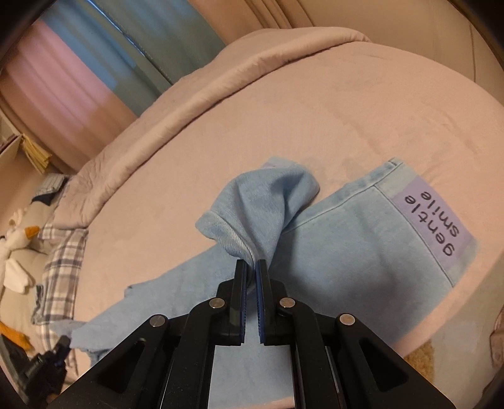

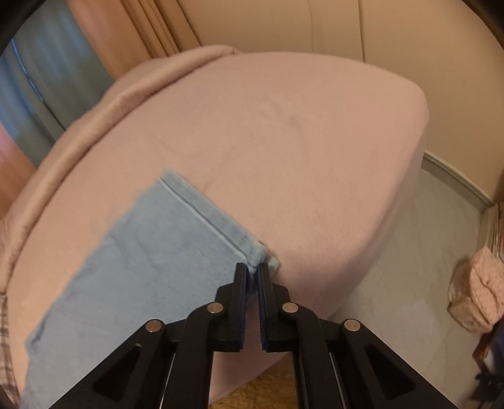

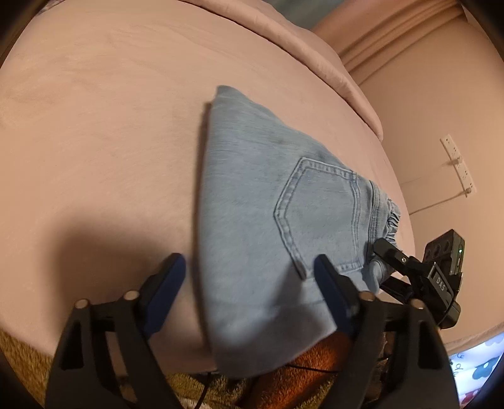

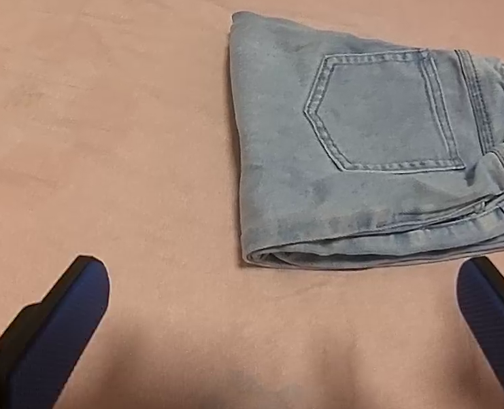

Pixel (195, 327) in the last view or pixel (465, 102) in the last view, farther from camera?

pixel (465, 102) in the last view

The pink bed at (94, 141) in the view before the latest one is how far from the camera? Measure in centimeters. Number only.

8.5

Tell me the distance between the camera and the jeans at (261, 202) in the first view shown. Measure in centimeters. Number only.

13.7

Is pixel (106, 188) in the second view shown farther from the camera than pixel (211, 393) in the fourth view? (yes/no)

Yes

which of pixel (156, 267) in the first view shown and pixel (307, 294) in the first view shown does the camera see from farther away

pixel (156, 267) in the first view shown

